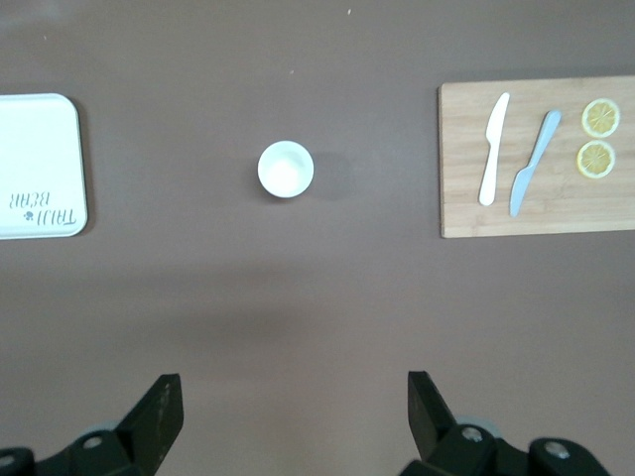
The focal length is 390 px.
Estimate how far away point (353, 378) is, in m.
0.635
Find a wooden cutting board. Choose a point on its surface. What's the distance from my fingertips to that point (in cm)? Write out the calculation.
Where the fingertips would meet: pixel (294, 379), depth ≈ 16.4 cm
Wooden cutting board: pixel (566, 202), depth ≈ 60.3 cm
Ahead = object depth - fingertip depth = 60.3 - 16.4 = 43.9 cm
Right of the fingertips ≈ 40.1 cm
Down from the fingertips ≈ -11.8 cm
Distance = √(ahead² + right² + down²) = √(43.9² + 40.1² + (-11.8)²) = 60.6 cm
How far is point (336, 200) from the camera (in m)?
0.612
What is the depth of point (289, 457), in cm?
64.6
